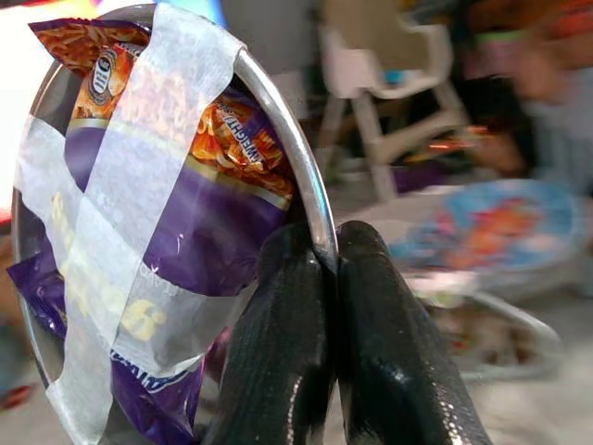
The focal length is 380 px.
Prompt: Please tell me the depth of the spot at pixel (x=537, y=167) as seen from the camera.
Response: 1.027 meters

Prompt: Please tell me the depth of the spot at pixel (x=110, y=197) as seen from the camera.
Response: 0.118 meters

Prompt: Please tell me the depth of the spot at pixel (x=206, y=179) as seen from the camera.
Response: 0.103 meters

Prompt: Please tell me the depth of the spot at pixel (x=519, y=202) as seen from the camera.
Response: 0.929 meters

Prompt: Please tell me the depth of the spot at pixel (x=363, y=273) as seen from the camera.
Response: 0.070 meters

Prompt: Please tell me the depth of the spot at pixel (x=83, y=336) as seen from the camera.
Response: 0.136 meters

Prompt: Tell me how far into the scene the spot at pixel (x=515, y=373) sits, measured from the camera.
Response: 0.852 meters

